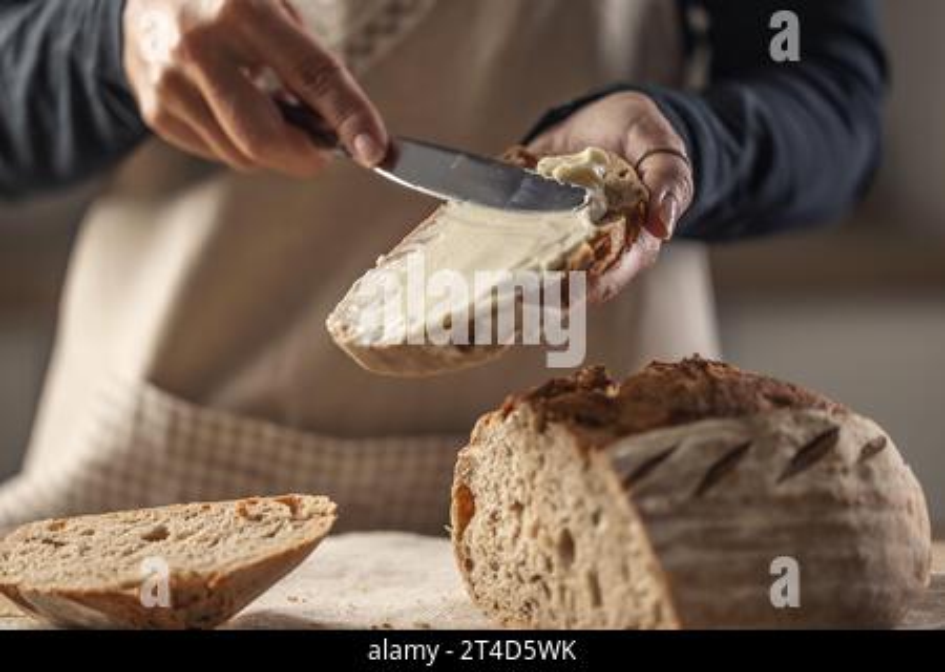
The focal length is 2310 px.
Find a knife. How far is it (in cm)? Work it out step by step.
Position in the image: (452, 171)
Opposite edges: (284, 116), (584, 204)
Apparent size = √((584 − 284)² + (204 − 116)²) = 313 px
Actual size ≈ 14.7 cm
Depth = focal length × actual size / apparent size = 2310 × 14.7 / 313 = 108.5 cm
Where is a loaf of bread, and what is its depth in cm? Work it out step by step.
Position in the image: (687, 507)
Opposite edges: (456, 494), (927, 519)
Apparent size = √((927 − 456)² + (519 − 494)²) = 472 px
Actual size ≈ 20.4 cm
Depth = focal length × actual size / apparent size = 2310 × 20.4 / 472 = 99.8 cm
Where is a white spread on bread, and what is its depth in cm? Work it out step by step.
Position in the image: (471, 257)
Opposite edges: (330, 324), (603, 183)
Apparent size = √((603 − 330)² + (324 − 183)²) = 307 px
Actual size ≈ 14.0 cm
Depth = focal length × actual size / apparent size = 2310 × 14.0 / 307 = 105.3 cm
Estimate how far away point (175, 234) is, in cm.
144.4
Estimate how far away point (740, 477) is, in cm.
98.2
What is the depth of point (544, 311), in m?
1.012
